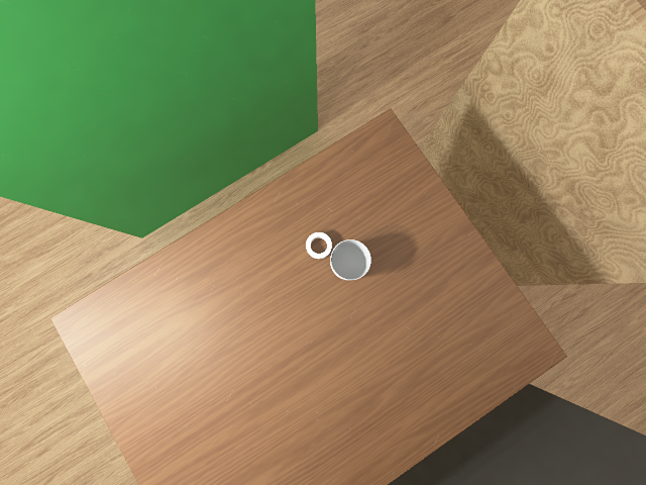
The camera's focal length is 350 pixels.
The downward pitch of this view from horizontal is 82°.
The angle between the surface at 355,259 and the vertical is 90°.
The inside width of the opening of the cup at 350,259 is 0.067m.
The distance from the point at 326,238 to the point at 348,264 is 0.063m.
